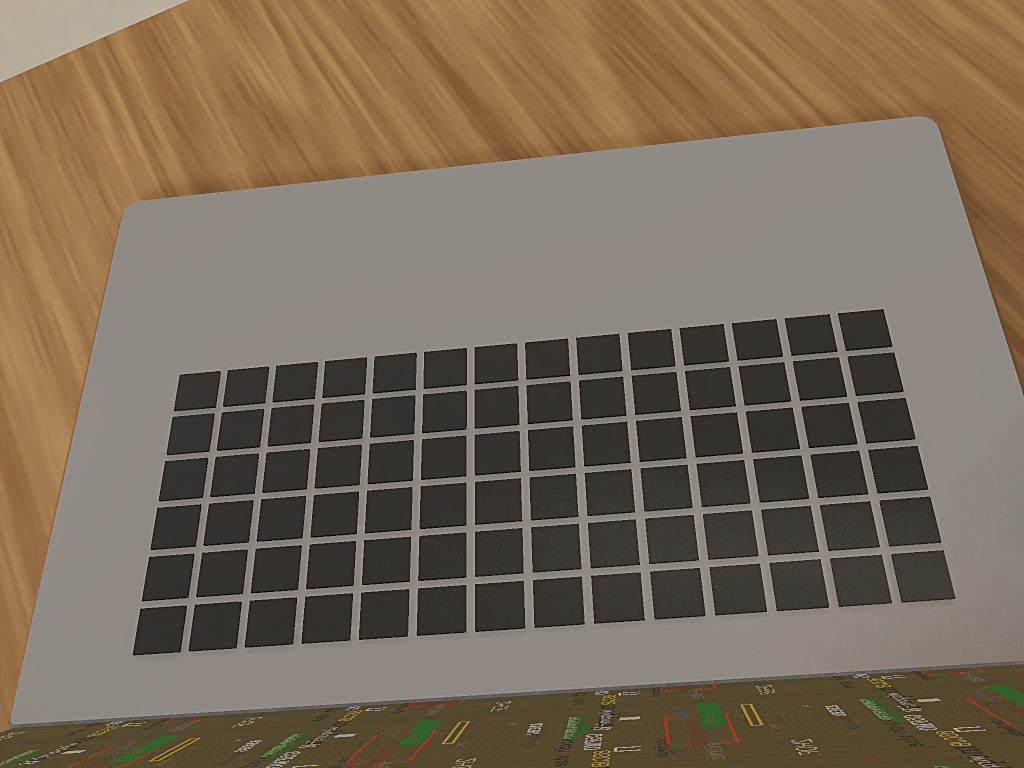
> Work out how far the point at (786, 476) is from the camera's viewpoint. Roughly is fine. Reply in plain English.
About 38 centimeters from the camera.
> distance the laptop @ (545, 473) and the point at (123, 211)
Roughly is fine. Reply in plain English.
About 24 centimeters apart.
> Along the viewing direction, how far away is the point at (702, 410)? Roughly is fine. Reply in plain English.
Estimated at 40 centimeters.
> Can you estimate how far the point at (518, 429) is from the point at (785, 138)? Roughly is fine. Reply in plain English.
Straight line: 17 centimeters.
